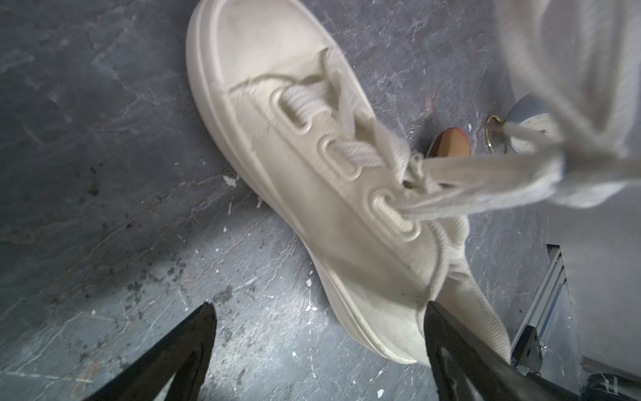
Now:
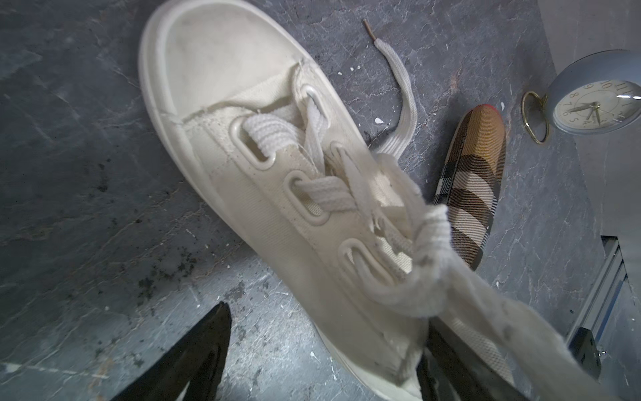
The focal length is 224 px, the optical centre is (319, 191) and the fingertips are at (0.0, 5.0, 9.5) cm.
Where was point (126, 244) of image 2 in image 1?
[116, 249]
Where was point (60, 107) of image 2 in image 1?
[52, 109]
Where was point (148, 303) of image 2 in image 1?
[136, 307]
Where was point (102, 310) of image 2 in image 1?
[89, 314]
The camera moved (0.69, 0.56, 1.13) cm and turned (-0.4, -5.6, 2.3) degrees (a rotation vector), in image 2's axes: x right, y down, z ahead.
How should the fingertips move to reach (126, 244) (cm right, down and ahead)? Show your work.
Same point in image 1: (116, 249)
Lens distortion: small
With the camera's turn undone = (116, 249) rotated by (0.4, 5.6, -2.3) degrees = (155, 250)
Shift in x = 155 - 126 = 29 px
Pixels from centre = 155 - 319 = -164 px
Depth = (focal length * move right - pixels from centre * move ahead) / shift = (224 * 0.69 - (-164) * 1.13) / 29 = (154.56 - (-185.32)) / 29 = 339.88 / 29 = 11.7 cm
Right of the camera ~ -10.1 cm
Down from the camera ~ 2.6 cm
From the fingertips = (right, down, depth) - fingertips = (-10.1, 2.6, 11.7) - (0.0, 5.0, 9.5) = (-10.1, -2.4, 2.2) cm
Between the fingers? no
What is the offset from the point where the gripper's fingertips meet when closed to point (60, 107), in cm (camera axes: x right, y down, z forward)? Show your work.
Same point in image 1: (52, 109)
Lens distortion: small
With the camera's turn undone = (52, 109) rotated by (0.4, 5.6, -2.3) degrees = (96, 125)
Shift in x = 96 - 60 = 36 px
Pixels from centre = 96 - 319 = -223 px
Depth = (focal length * move right - pixels from centre * move ahead) / shift = (224 * 0.69 - (-223) * 1.13) / 36 = (154.56 - (-251.99)) / 36 = 406.55 / 36 = 11.3 cm
Right of the camera ~ -13.1 cm
Down from the camera ~ -4.0 cm
From the fingertips = (right, down, depth) - fingertips = (-13.1, -4.0, 11.3) - (0.0, 5.0, 9.5) = (-13.1, -9.0, 1.8) cm
Between the fingers? no
